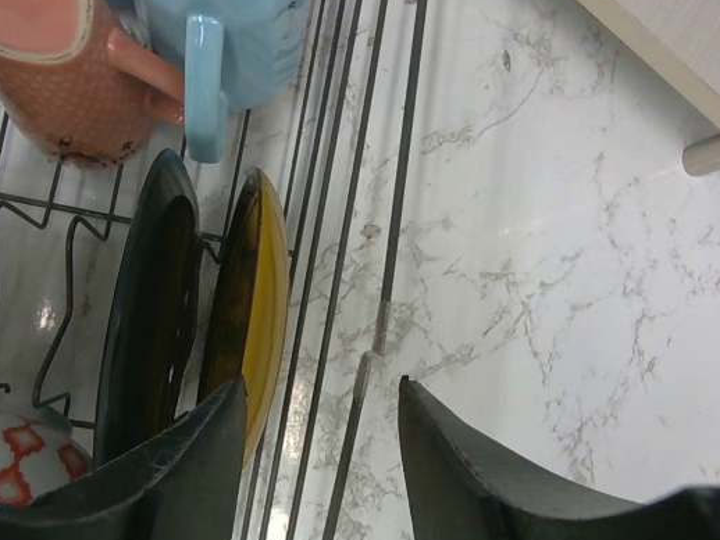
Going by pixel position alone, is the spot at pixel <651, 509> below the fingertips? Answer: Yes.
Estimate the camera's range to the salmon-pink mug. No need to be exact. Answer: 213 mm.
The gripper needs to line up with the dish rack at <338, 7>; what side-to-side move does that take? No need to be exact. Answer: Right 10 mm.
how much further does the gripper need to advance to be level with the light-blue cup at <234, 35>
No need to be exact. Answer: 153 mm.
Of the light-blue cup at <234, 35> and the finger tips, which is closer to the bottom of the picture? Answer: The finger tips.
